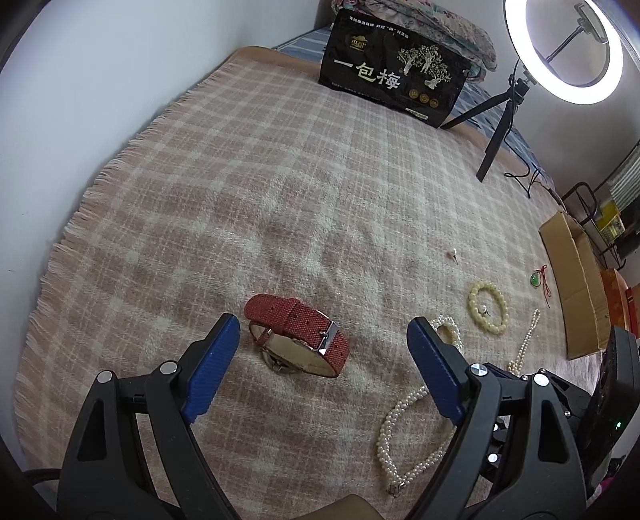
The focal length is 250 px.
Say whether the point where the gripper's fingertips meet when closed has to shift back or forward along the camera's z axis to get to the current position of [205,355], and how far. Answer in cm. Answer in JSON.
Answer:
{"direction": "back", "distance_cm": 5.3}

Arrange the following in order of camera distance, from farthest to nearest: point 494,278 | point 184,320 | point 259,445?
point 494,278
point 184,320
point 259,445

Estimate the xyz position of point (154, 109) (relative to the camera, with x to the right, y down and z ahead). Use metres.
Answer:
(-0.214, -0.184, 0.222)

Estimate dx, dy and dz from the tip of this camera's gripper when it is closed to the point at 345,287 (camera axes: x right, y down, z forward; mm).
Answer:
(18, -9, 50)

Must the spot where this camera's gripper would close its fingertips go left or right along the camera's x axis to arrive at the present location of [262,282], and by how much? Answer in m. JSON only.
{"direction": "left", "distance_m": 0.040}

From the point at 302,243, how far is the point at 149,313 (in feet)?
0.414

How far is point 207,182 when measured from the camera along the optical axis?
0.191m

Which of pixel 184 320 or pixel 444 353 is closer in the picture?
pixel 444 353

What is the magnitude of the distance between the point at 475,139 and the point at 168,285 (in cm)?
56.7

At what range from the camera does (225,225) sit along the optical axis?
17.9 cm

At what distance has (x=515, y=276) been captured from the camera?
0.241 metres

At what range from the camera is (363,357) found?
16.0 centimetres

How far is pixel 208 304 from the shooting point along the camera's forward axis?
0.151 m

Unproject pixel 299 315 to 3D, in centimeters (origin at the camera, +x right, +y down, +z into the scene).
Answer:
(-1.0, 3.0, 11.6)

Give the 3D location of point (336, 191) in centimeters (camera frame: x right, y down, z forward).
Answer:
(1.4, -5.7, 22.3)

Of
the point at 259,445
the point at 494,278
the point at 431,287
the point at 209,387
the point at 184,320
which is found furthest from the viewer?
the point at 494,278

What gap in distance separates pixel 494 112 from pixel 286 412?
122.5 cm

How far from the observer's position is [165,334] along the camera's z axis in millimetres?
134

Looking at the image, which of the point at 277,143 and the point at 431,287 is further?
the point at 277,143

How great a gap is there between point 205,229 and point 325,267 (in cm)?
9.7

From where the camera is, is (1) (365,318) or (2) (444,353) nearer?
(2) (444,353)

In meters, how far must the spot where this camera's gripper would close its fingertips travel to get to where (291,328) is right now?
0.024

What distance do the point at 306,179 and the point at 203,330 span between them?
154 mm

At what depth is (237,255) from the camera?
0.171 metres

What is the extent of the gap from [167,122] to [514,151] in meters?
0.848

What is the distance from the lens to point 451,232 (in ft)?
0.793

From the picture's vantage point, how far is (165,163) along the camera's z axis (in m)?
0.190
